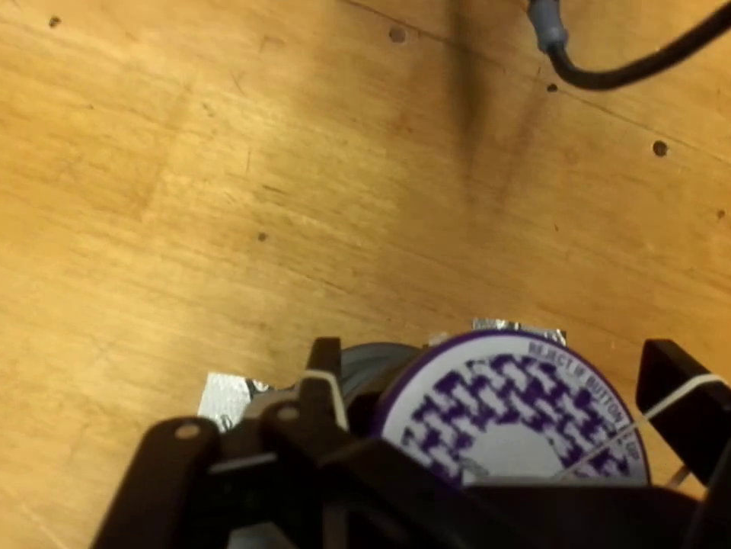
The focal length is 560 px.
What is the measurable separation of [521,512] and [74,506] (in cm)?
20.0

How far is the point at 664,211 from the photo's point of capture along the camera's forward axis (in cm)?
29.7

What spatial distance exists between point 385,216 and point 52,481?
7.02 inches

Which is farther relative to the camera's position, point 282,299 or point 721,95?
point 721,95

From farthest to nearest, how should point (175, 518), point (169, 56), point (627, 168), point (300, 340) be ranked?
point (627, 168) → point (169, 56) → point (300, 340) → point (175, 518)

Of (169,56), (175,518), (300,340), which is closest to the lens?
(175,518)

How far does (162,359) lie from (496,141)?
0.194 meters

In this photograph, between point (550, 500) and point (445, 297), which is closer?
point (550, 500)

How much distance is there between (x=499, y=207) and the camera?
28.3 cm

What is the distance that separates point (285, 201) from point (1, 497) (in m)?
0.164

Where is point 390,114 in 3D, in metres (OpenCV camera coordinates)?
(0.013, -0.082, 0.286)

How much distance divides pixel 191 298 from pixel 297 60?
0.131 metres

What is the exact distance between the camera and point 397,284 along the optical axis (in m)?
0.265

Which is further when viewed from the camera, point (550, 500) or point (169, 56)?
point (169, 56)

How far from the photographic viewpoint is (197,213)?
0.258 meters

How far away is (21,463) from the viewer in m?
0.223

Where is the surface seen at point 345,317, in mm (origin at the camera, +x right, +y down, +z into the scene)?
(-9, 20, 258)

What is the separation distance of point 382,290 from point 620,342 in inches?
4.87

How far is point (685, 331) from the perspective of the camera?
28.3 centimetres

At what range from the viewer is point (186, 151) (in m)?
0.265

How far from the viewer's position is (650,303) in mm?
283

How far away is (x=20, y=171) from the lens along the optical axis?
251mm

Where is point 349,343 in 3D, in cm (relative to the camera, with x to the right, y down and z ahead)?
(-0.7, 3.1, 25.5)
